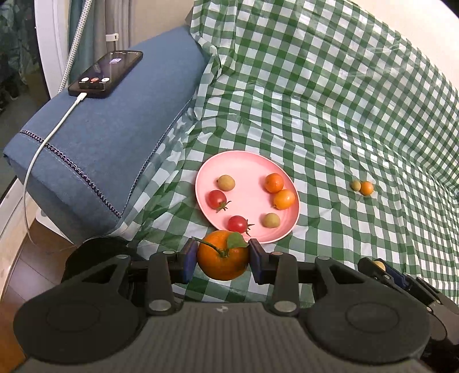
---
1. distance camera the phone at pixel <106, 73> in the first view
It's roughly 26.0 cm from the lens.
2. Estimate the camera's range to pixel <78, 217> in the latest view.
20.6 cm or so.
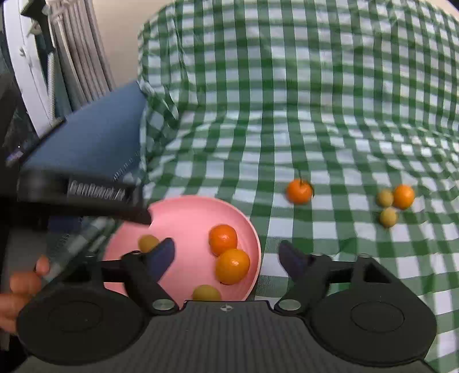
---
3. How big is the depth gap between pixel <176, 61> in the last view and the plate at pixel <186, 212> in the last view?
Roughly 17.9 cm farther from the camera.
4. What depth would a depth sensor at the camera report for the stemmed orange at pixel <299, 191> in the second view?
30.0 cm or so.
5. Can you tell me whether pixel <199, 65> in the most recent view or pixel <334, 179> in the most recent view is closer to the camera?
The closer one is pixel <334, 179> in the most recent view.
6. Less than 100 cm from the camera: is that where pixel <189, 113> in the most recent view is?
Yep
